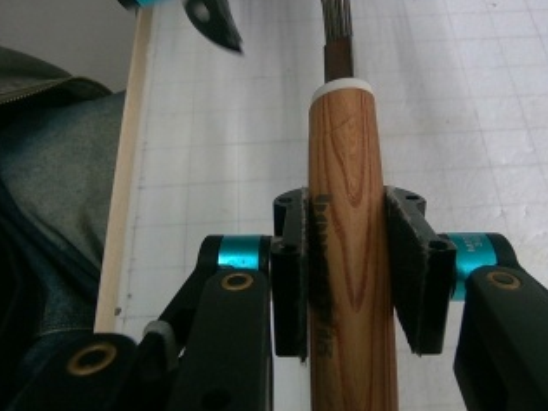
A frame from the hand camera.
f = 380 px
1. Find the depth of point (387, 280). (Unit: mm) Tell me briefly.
Relative to the camera, point (387, 280) sits at a depth of 77 millimetres.
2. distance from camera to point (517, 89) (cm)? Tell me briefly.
The distance from the camera to point (517, 89) is 18.4 centimetres.
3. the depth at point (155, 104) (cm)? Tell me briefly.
From the lens, point (155, 104) is about 20.1 centimetres away.
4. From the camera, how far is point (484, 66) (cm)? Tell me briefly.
Measured from the camera, point (484, 66) is 19.1 centimetres away.
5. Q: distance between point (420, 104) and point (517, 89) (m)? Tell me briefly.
From point (420, 104) to point (517, 89) it is 0.052 metres.
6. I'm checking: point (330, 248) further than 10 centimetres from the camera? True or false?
false
